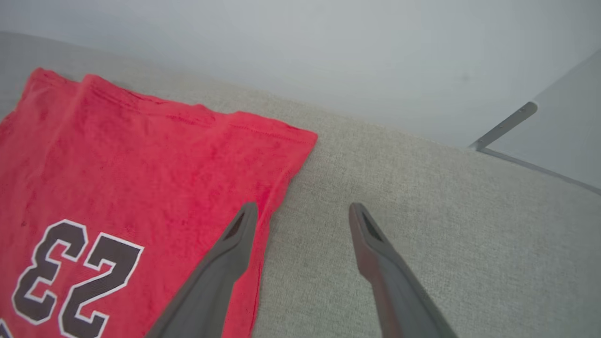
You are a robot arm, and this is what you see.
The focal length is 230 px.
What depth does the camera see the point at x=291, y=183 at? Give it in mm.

229 millimetres.

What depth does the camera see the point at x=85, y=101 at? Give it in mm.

265 millimetres.

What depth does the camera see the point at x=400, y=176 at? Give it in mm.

242 millimetres.

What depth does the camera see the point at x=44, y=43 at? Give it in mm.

318 millimetres.

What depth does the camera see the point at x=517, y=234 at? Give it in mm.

225 millimetres.

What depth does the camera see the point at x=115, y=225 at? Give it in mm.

205 millimetres.

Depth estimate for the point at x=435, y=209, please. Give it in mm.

229 millimetres.

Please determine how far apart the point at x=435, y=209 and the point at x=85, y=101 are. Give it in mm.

405 millimetres.

